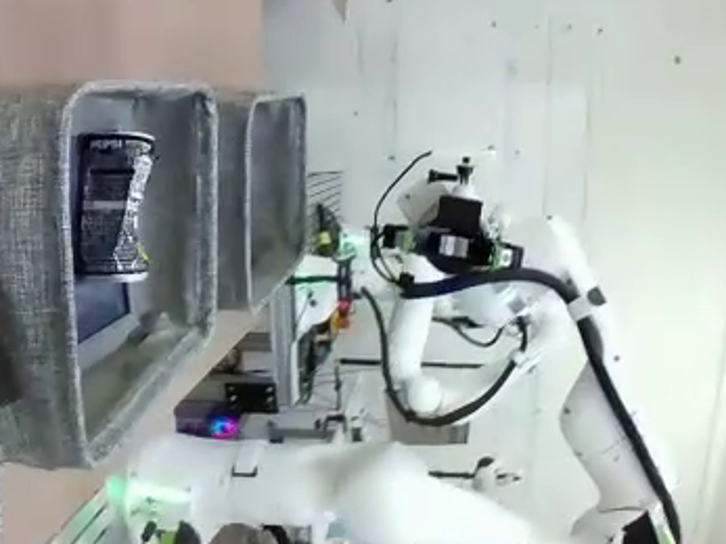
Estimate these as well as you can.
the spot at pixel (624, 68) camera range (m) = 3.15
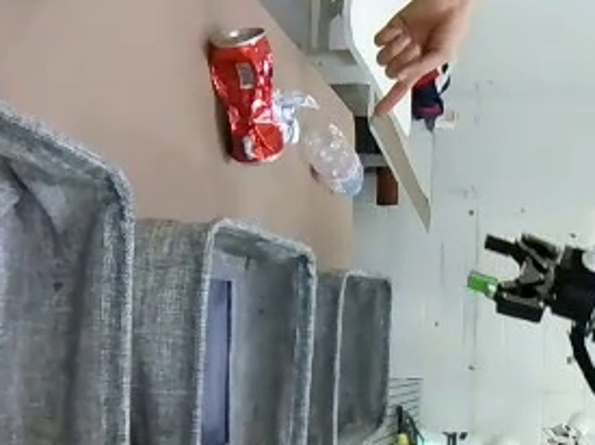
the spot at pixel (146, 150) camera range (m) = 0.61
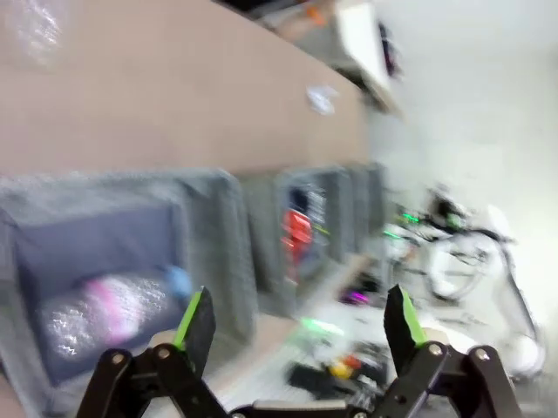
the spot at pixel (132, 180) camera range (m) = 0.30
